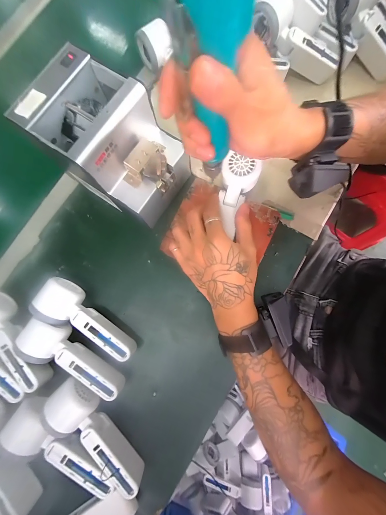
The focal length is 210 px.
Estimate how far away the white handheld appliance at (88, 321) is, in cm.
32.3
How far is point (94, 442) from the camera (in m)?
0.267
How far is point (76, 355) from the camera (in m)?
0.288
